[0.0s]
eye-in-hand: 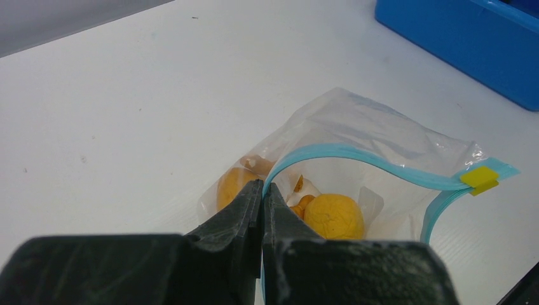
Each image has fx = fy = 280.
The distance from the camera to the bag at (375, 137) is 386 millimeters.
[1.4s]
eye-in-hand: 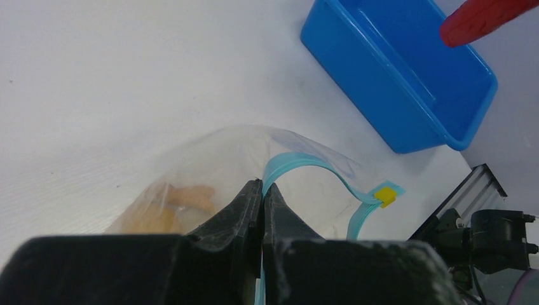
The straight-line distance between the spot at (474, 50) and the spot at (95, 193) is 755 millimeters.
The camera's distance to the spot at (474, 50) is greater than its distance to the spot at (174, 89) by 187 millimeters.
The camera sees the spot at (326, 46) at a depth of 518 millimeters.
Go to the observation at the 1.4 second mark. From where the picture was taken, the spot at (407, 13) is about 632 millimeters away.
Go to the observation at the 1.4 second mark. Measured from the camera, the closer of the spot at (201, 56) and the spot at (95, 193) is the spot at (95, 193).
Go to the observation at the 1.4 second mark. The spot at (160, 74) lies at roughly 407 millimeters from the camera.
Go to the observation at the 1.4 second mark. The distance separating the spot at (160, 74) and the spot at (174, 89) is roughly 31 millimeters.
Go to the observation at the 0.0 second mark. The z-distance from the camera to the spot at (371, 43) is 503 millimeters.
